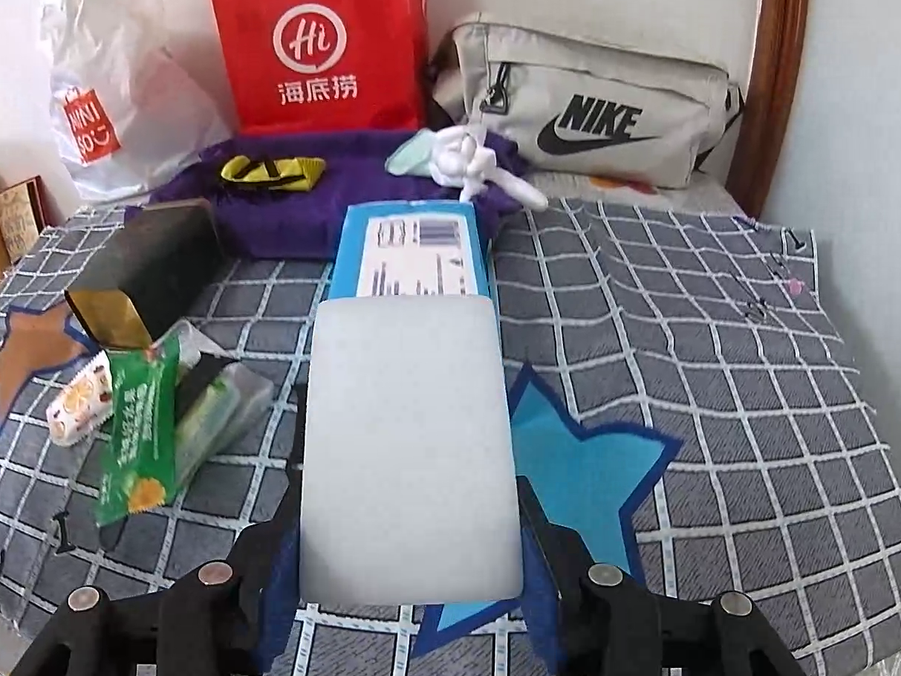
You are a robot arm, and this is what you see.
Compute the depth of the white soft block in camera coordinates.
approx. 0.103 metres

Compute the depth of the red paper bag in camera coordinates.
approx. 0.388 metres

Compute the depth of the grey blanket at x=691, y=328 in camera coordinates.
approx. 0.285 metres

Tell me the width of the white soft block in the real world.
approx. 0.049 metres

